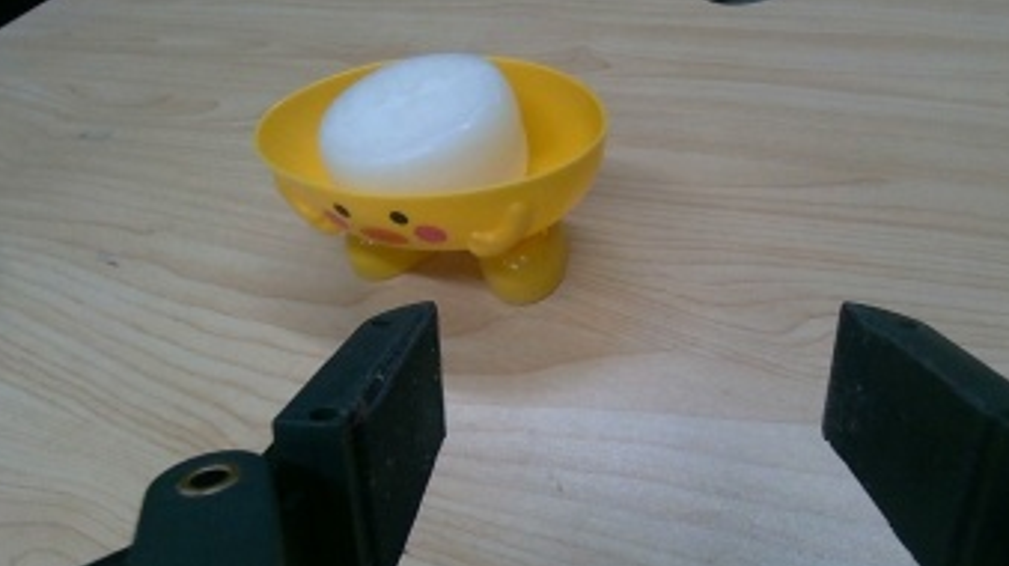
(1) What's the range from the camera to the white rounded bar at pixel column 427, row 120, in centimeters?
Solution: about 19.3 centimeters
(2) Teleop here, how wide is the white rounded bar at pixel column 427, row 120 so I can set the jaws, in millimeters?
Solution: about 63 millimeters
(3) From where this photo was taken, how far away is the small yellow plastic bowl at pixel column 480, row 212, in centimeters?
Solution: about 18.7 centimeters
